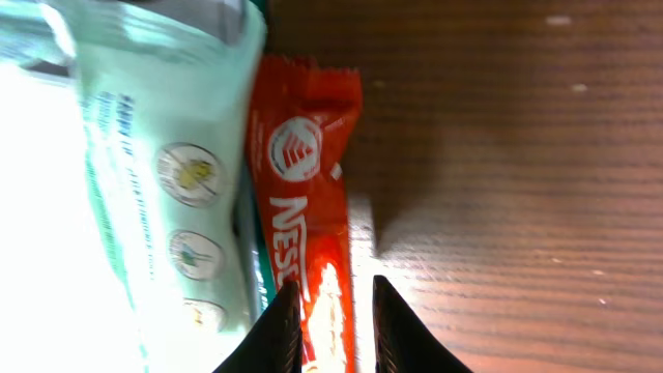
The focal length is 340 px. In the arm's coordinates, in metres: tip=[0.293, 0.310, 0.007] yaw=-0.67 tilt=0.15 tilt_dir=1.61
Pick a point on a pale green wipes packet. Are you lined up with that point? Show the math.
Pale green wipes packet: at (164, 81)
Going straight down, the gripper lands at: (332, 280)
Offset right in the picture ~ -0.038 m
Offset up in the picture ~ 0.061 m
Picture right, in the arm's axes = (cos(yaw), sin(yaw)) = (cos(-0.67), sin(-0.67)) = (0.784, -0.621)
Picture up, in the arm's axes = (-sin(yaw), cos(yaw)) = (0.621, 0.784)
Move = offset right * picture right + offset up * picture up = -0.038 * (0.784, -0.621) + 0.061 * (0.621, 0.784) = (0.008, 0.071) m
Target = tip + move = (0.293, 0.310) + (0.008, 0.071) = (0.301, 0.381) m
Length of the move = sqrt(0.008**2 + 0.071**2) = 0.071 m
Lined up (within 0.02 m)? 0.071 >= 0.02, so no
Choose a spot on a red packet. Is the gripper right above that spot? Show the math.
Red packet: at (307, 96)
Going straight down, the gripper lands at: (332, 280)
Offset right in the picture ~ -0.007 m
Offset up in the picture ~ 0.057 m
Picture right, in the arm's axes = (cos(yaw), sin(yaw)) = (cos(-0.67), sin(-0.67)) = (0.784, -0.621)
Picture up, in the arm's axes = (-sin(yaw), cos(yaw)) = (0.621, 0.784)
Move = offset right * picture right + offset up * picture up = -0.007 * (0.784, -0.621) + 0.057 * (0.621, 0.784) = (0.030, 0.049) m
Target = tip + move = (0.293, 0.310) + (0.030, 0.049) = (0.323, 0.359) m
Length of the move = sqrt(0.030**2 + 0.049**2) = 0.057 m
Lined up (within 0.02 m)? 0.057 >= 0.02, so no
